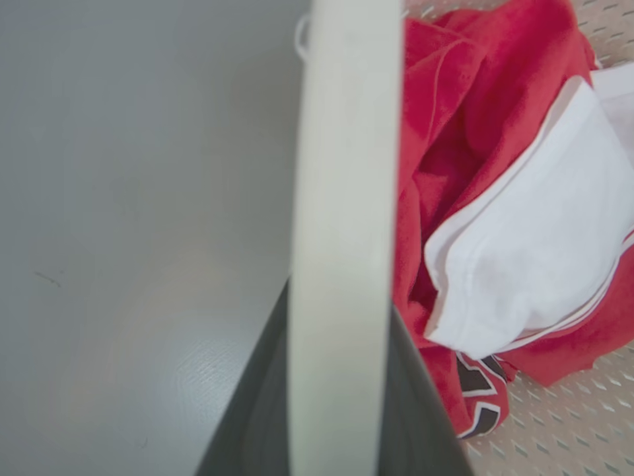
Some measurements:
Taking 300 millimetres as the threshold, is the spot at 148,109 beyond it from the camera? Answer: No.
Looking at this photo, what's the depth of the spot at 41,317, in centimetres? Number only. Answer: 20.4
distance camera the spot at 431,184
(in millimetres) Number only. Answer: 108
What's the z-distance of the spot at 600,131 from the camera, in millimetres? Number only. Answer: 109
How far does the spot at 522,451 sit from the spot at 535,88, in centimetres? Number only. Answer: 15.8
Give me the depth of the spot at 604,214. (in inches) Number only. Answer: 5.0
